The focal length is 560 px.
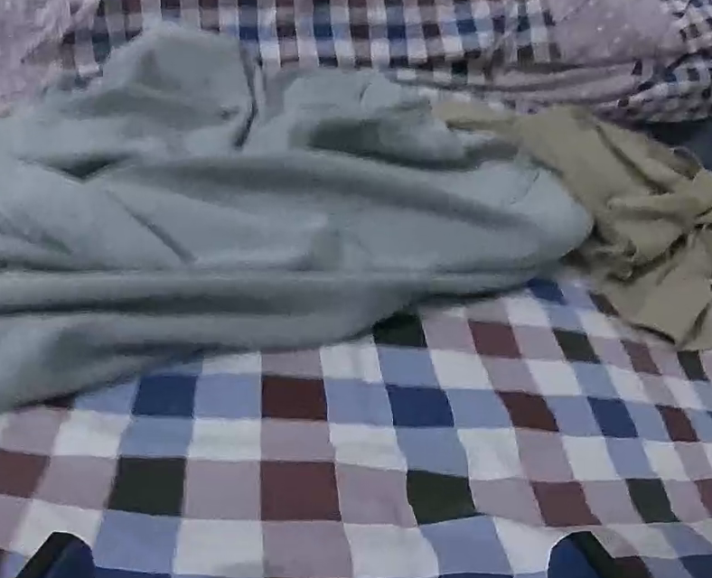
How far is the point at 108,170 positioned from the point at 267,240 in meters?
0.095

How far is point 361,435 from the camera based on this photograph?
0.205m

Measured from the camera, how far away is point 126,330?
0.208 metres

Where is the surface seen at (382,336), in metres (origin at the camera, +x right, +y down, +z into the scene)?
(0.012, 0.022, 0.258)

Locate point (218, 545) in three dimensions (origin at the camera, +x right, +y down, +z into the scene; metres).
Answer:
(-0.041, 0.076, 0.151)

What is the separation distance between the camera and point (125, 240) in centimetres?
22.2

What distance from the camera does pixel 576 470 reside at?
0.210 metres

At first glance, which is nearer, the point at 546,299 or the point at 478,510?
the point at 478,510

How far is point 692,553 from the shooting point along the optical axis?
170mm

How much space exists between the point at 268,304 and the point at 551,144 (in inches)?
11.41

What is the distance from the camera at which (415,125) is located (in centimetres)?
39.3

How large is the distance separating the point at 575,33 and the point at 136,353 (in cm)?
76.0

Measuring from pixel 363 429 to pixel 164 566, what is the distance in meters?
0.093

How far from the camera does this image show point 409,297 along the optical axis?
26.8 cm

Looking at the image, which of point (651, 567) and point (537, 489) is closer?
point (651, 567)

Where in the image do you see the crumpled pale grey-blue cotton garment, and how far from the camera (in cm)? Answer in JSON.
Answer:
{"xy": [111, 233], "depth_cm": 22.2}

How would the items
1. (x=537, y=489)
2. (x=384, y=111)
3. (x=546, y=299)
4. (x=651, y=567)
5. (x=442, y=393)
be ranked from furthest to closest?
(x=384, y=111) > (x=546, y=299) > (x=442, y=393) > (x=537, y=489) > (x=651, y=567)

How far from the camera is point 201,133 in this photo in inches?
13.69
